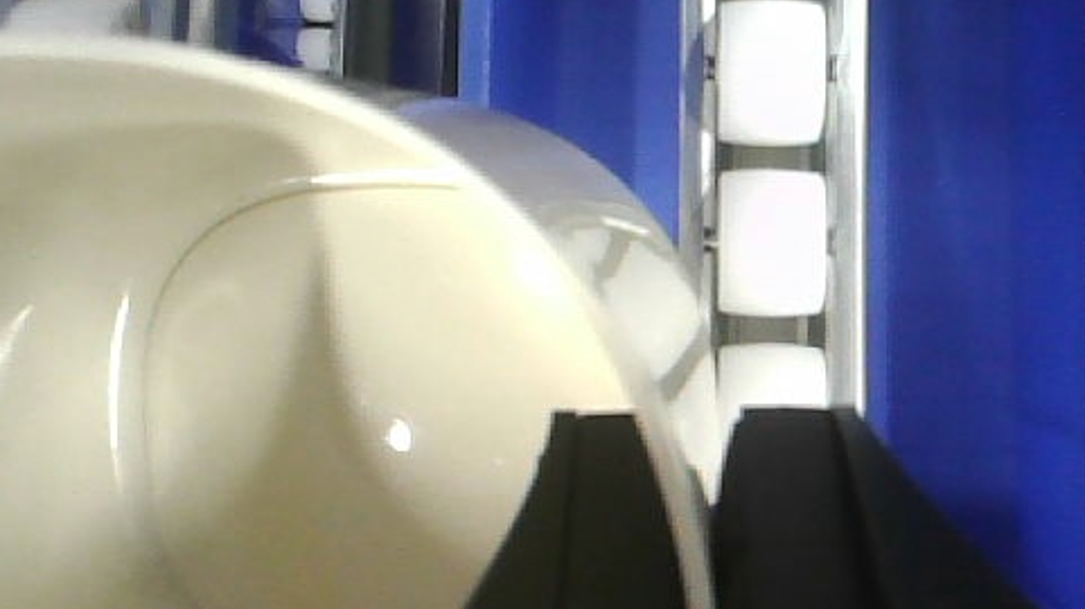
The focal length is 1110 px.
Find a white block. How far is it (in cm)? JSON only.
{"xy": [772, 71], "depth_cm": 23.5}
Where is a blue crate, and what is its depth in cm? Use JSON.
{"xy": [1002, 386], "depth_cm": 66.6}
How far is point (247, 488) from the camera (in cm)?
17.2
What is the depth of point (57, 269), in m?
0.152
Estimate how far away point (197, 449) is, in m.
0.171
